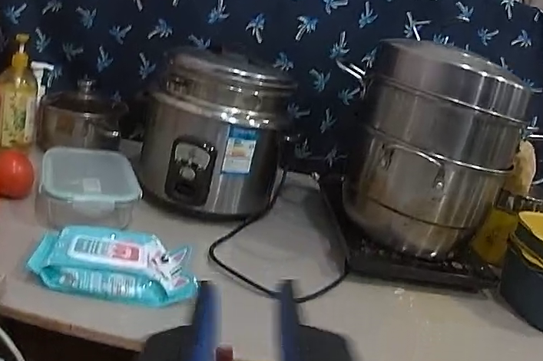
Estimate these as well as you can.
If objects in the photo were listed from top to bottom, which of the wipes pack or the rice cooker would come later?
the wipes pack
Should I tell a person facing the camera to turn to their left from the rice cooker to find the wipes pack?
no
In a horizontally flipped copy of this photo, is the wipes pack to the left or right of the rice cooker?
right
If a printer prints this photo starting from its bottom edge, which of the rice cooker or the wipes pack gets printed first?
the wipes pack
